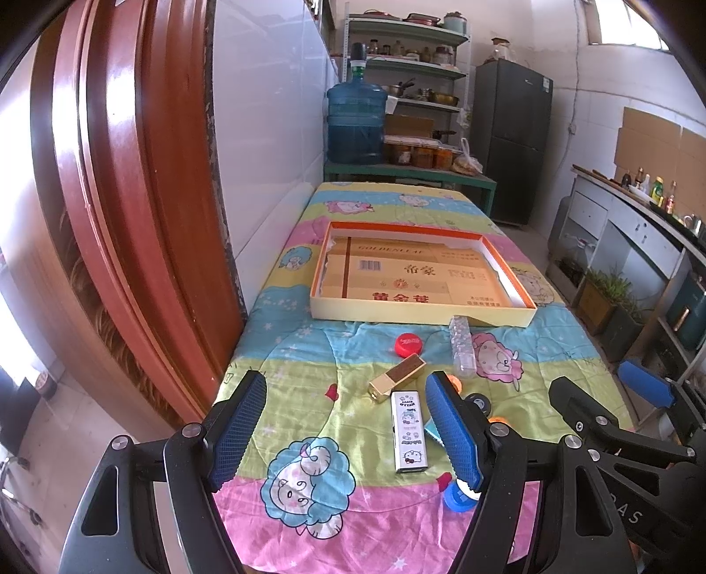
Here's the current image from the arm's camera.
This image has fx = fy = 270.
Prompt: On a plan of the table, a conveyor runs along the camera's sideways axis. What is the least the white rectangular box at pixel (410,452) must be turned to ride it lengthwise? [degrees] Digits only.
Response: 89

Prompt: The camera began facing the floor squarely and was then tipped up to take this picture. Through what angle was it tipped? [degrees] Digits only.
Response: 54

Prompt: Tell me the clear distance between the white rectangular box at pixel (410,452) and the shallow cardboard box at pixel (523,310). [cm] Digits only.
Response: 10.1

